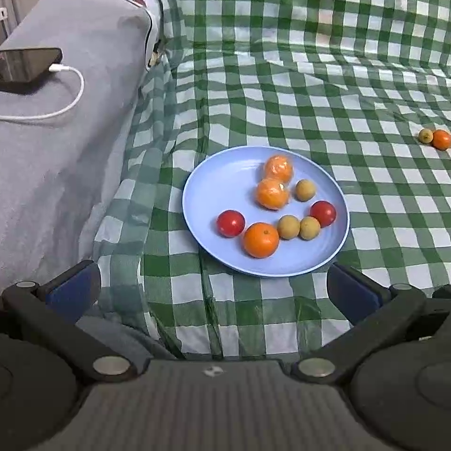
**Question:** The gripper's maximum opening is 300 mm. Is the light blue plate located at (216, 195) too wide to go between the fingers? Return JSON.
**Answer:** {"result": false}

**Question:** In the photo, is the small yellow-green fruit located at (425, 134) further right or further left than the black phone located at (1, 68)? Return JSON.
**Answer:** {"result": "right"}

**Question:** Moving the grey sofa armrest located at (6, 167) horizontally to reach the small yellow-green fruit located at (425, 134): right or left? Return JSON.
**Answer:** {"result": "right"}

